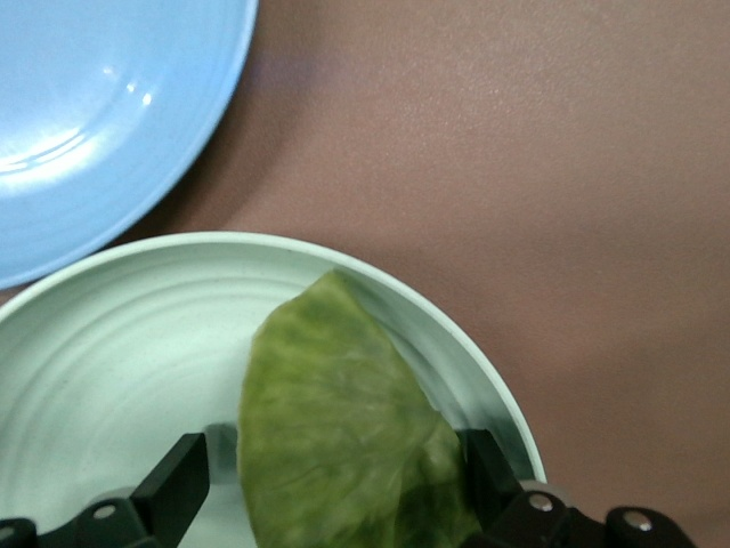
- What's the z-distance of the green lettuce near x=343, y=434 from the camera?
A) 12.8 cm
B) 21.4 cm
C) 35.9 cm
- A
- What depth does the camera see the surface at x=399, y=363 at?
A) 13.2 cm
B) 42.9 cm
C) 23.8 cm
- A
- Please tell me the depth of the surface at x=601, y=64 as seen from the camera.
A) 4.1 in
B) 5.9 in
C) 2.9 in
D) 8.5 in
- B
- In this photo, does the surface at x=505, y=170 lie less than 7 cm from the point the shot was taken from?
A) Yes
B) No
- B
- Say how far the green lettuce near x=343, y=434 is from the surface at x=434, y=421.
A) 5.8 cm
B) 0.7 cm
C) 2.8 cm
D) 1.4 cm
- C
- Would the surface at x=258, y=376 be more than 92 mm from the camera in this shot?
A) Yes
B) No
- A
